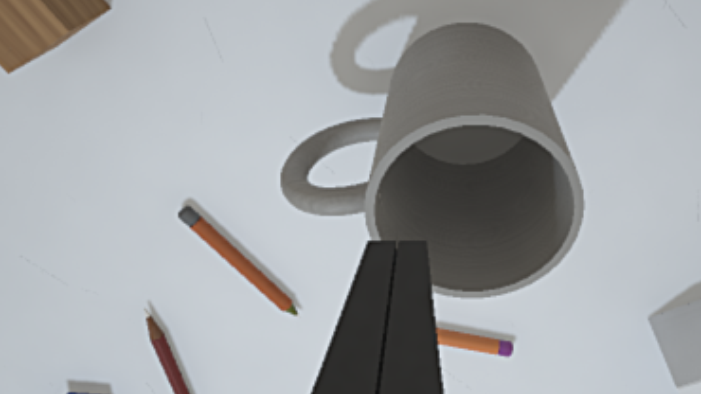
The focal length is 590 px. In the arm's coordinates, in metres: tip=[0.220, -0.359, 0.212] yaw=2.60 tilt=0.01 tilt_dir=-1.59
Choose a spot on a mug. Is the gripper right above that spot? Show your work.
Mug: pixel (463, 175)
Where the gripper would land: (420, 59)
Gap right in the picture ≈ 0.019 m
Gap up in the picture ≈ -0.051 m
Picture right, in the arm's axes = (cos(yaw), sin(yaw)) = (cos(2.60), sin(2.60)) = (-0.857, 0.516)
Picture up, in the arm's axes = (-sin(yaw), cos(yaw)) = (-0.516, -0.857)
Move = gap right · picture right + gap up · picture up = 0.019 · (-0.857, 0.516) + (-0.051) · (-0.516, -0.857) = (0.010, 0.054) m
Target = tip + move = (0.220, -0.359) + (0.010, 0.054) = (0.230, -0.305) m
Distance to move = √(0.010² + 0.054²) = 0.055 m
Lined up (within 0.02 m)? 0.055 ≥ 0.02, so no
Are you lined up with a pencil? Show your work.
Pencil: pixel (171, 366)
Where the gripper would land: (420, 59)
Gap right in the picture ≈ -0.150 m
Gap up in the picture ≈ -0.181 m
Picture right, in the arm's axes = (cos(yaw), sin(yaw)) = (cos(2.60), sin(2.60)) = (-0.857, 0.516)
Picture up, in the arm's axes = (-sin(yaw), cos(yaw)) = (-0.516, -0.857)
Move = gap right · picture right + gap up · picture up = -0.150 · (-0.857, 0.516) + (-0.181) · (-0.516, -0.857) = (0.222, 0.078) m
Target = tip + move = (0.220, -0.359) + (0.222, 0.078) = (0.442, -0.281) m
Distance to move = √(0.222² + 0.078²) = 0.235 m
Lined up (within 0.02 m)? 0.235 ≥ 0.02, so no
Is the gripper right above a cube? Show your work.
Cube: pixel (21, 0)
Where the gripper would land: (420, 59)
Gap right in the picture ≈ -0.140 m
Gap up in the picture ≈ 0.033 m
Picture right, in the arm's axes = (cos(yaw), sin(yaw)) = (cos(2.60), sin(2.60)) = (-0.857, 0.516)
Picture up, in the arm's axes = (-sin(yaw), cos(yaw)) = (-0.516, -0.857)
Move = gap right · picture right + gap up · picture up = -0.140 · (-0.857, 0.516) + 0.033 · (-0.516, -0.857) = (0.103, -0.101) m
Target = tip + move = (0.220, -0.359) + (0.103, -0.101) = (0.323, -0.460) m
Distance to move = √(0.103² + (-0.101)²) = 0.144 m
Lined up (within 0.02 m)? 0.144 ≥ 0.02, so no
